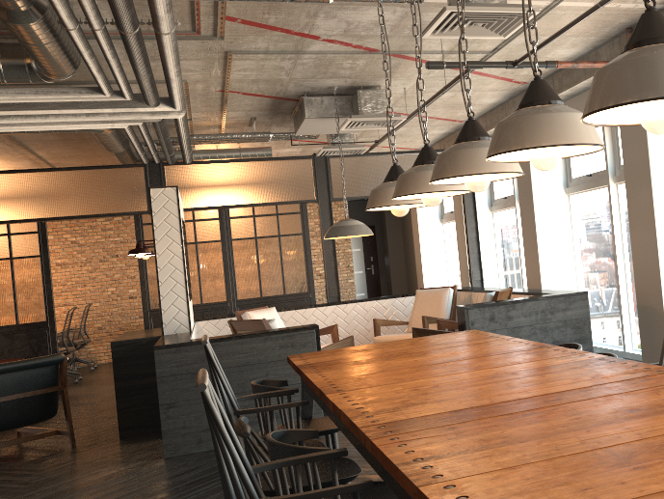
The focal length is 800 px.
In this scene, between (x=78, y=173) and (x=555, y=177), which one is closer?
(x=555, y=177)

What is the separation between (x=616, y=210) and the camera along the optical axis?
8.01m

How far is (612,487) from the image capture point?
152 cm

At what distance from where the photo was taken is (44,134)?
10320mm

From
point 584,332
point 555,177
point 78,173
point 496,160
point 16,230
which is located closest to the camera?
point 496,160

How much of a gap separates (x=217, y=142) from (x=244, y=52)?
335 cm

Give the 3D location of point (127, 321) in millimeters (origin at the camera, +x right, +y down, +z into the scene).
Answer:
(-3352, 1238, 15146)

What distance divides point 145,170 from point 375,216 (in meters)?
8.50

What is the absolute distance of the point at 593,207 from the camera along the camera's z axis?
8642 mm

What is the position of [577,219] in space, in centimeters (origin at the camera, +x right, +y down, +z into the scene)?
(284, -35, 907)

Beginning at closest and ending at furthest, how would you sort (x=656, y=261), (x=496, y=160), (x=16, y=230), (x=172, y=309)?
1. (x=496, y=160)
2. (x=656, y=261)
3. (x=172, y=309)
4. (x=16, y=230)

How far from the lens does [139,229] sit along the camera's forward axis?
454 inches

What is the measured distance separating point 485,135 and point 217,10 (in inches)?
135

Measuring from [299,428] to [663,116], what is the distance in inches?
95.1

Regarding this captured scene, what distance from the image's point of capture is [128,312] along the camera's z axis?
597 inches

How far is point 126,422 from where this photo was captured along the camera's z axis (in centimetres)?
750

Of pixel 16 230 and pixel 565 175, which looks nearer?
pixel 565 175

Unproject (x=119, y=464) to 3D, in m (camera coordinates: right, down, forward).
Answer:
(-1.47, 1.56, 6.41)

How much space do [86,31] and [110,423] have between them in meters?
3.87

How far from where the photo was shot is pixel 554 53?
7.42 metres

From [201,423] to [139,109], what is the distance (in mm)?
2619

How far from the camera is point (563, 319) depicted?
684cm

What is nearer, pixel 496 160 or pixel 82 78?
pixel 496 160
